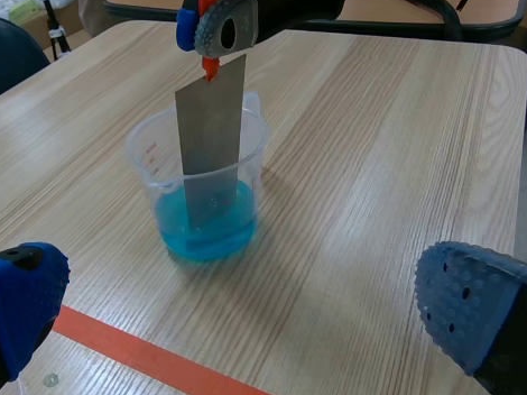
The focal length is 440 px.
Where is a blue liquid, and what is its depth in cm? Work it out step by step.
Position in the image: (222, 235)
Edges: (159, 226), (255, 217)
Apparent size = √((255 - 159)² + (226 - 217)²) = 96 px
Physical size ≈ 6.8 cm
Depth = focal length · physical size / apparent size = 440 · 6.8 / 96 = 31.2 cm
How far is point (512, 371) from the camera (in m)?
0.082
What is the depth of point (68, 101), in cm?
54.9
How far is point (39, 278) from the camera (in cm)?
10.0
